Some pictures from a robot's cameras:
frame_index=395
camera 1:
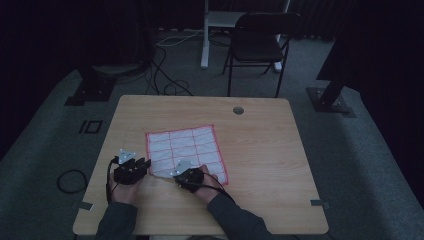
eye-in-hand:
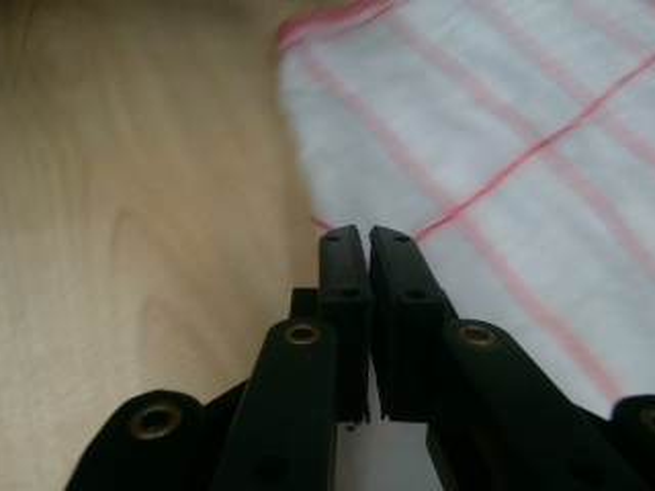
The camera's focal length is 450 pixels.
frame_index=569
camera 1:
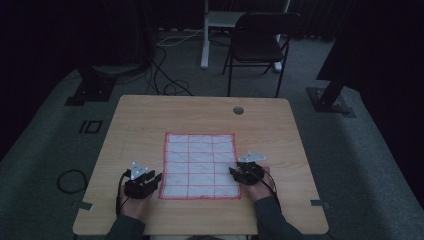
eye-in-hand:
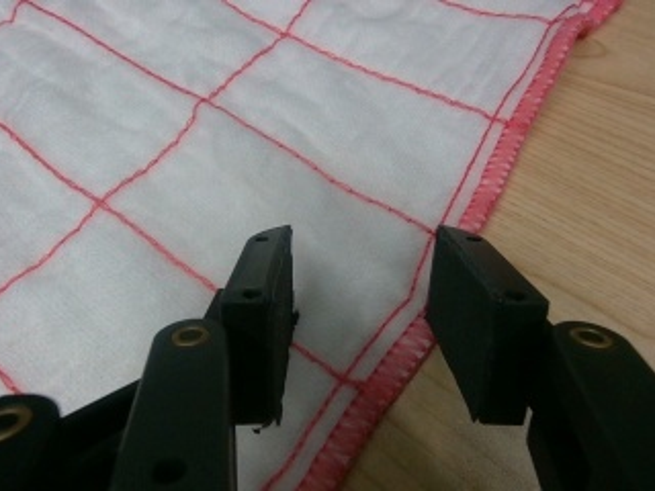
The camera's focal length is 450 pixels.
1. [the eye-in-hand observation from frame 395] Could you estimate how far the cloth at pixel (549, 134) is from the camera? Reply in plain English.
Measured from the camera, the cloth at pixel (549, 134) is 174 mm away.
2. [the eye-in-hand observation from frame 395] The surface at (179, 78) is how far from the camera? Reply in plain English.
By my estimate, the surface at (179, 78) is 156 mm from the camera.
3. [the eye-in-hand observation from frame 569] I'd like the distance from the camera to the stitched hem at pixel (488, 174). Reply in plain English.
The stitched hem at pixel (488, 174) is at a depth of 132 mm.
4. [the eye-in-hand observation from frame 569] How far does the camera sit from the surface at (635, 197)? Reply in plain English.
The distance from the camera to the surface at (635, 197) is 128 mm.
